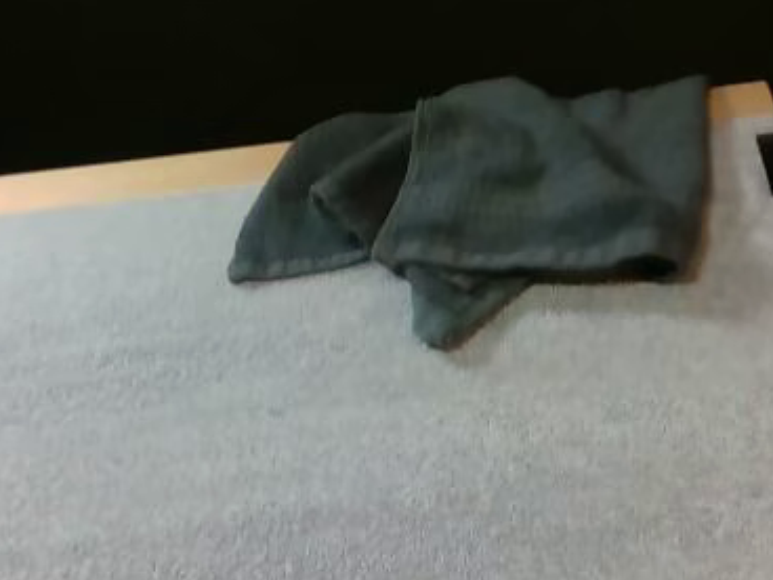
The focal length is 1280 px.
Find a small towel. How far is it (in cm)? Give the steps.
Position in the image: (496, 190)
Opposite edges: (230, 272), (707, 153)
Apparent size = sqrt((707 - 230)^2 + (272 - 153)^2) = 492 px
Real size ≈ 28.3 cm
Distance from the camera = focal length * real size / apparent size = 1280 * 28.3 / 492 = 73.6 cm
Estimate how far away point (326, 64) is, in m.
1.26
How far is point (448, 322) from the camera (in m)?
0.67
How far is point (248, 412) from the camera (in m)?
0.69
